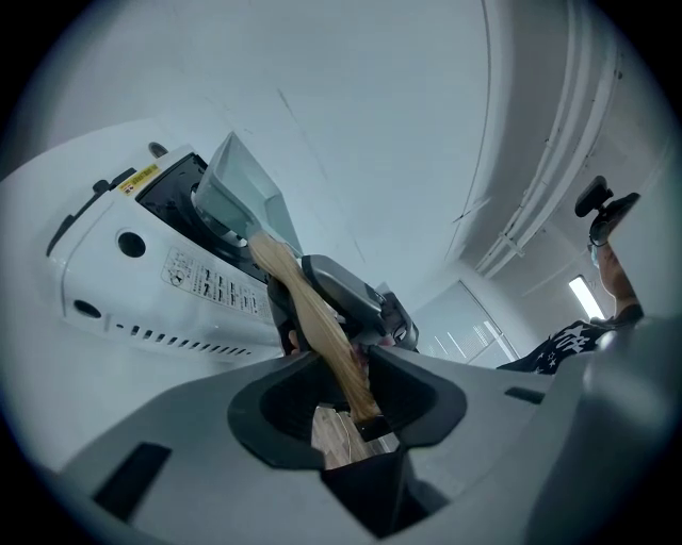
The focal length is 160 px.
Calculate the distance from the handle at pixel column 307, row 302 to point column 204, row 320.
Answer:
Roughly 3.8 inches.
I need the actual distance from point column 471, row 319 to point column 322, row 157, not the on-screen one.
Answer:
Roughly 116.1 inches.
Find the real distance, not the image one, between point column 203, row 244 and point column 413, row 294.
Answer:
Roughly 108.9 inches.
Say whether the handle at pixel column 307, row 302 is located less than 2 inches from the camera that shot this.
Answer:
No.
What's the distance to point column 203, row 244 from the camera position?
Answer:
Roughly 5.4 inches.
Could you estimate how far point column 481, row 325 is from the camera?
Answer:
Roughly 79.7 inches.
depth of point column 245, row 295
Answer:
Roughly 6.4 inches.
